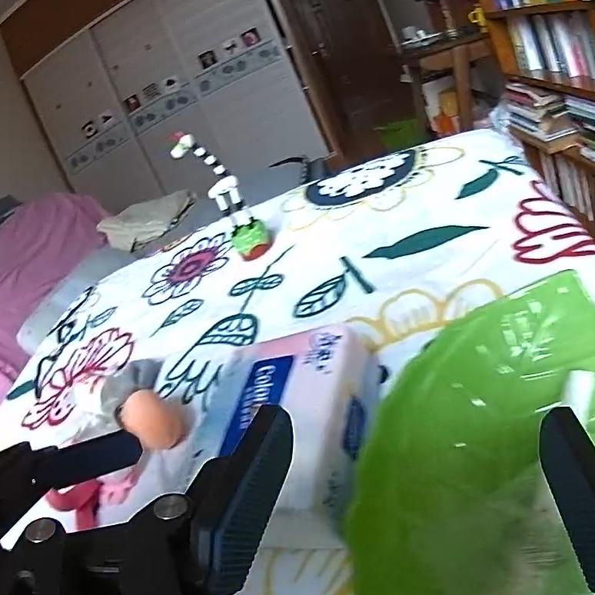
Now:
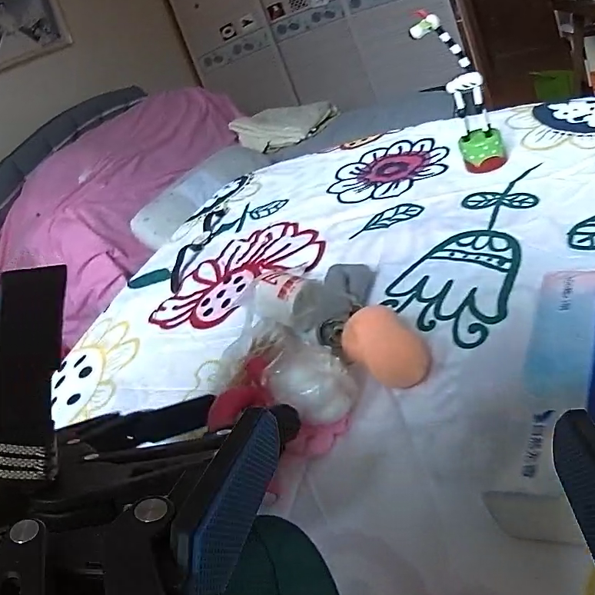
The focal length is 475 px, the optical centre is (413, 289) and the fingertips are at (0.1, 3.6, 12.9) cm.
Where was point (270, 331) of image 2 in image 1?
[90, 421]
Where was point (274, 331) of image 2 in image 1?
[93, 420]
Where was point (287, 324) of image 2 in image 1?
[101, 414]
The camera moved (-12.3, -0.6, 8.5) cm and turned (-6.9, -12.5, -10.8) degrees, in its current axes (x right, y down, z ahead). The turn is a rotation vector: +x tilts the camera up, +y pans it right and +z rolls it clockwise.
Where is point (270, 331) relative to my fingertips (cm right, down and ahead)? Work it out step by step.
Same point in image 1: (90, 421)
Lens distortion: too large to triangulate
Depth ≈ 32.2 cm
Right of the camera ≈ -10.1 cm
Down from the camera ≈ 3.0 cm
Offset = (right, down, depth) − fingertips = (-10.1, 3.0, 32.2) − (0.1, 3.6, 12.9) = (-10.2, -0.6, 19.3) cm
Would the fingertips close on that exact spot? no
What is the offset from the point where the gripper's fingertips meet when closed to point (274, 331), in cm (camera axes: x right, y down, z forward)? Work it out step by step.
Same point in image 1: (93, 420)
Lens distortion: too large to triangulate
Depth ≈ 32.1 cm
Right of the camera ≈ -9.7 cm
Down from the camera ≈ 3.0 cm
Offset = (right, down, depth) − fingertips = (-9.7, 3.0, 32.1) − (0.1, 3.6, 12.9) = (-9.8, -0.6, 19.2) cm
Would the fingertips close on that exact spot? no
